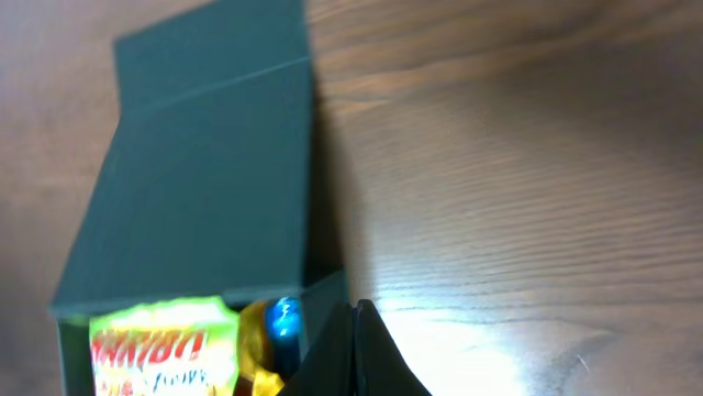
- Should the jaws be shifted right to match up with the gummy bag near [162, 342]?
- no
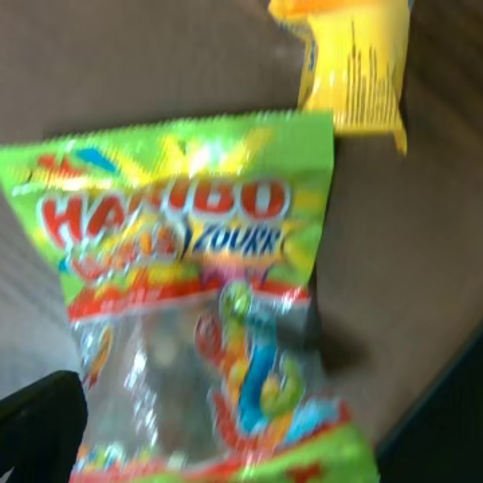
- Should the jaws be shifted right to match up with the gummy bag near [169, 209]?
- no
